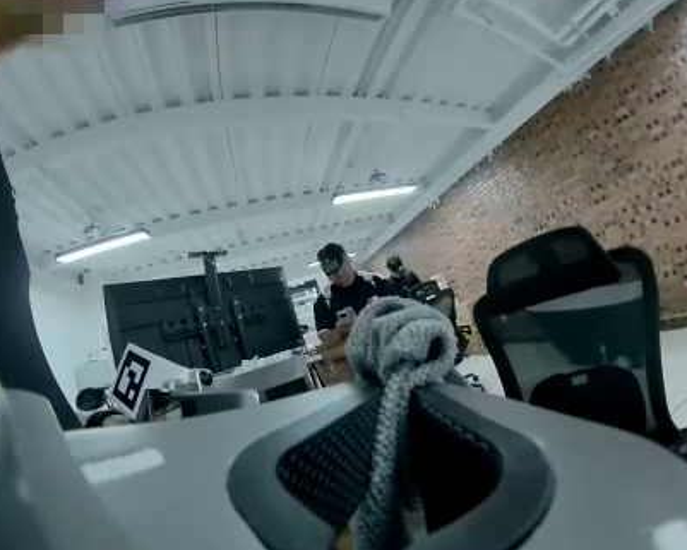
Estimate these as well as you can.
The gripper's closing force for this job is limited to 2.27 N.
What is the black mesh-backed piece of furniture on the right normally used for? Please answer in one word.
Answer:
Sitting
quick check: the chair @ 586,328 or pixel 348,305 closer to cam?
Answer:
chair @ 586,328
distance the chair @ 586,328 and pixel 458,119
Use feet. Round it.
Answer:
9
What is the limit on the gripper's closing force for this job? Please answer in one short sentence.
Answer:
The gripper's closing force is limited to 2.27 N.
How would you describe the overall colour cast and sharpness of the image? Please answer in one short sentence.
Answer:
The image has a cool, bluish-green cast and is somewhat soft in detail.
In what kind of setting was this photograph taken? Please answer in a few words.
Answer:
An indoor office or workshop
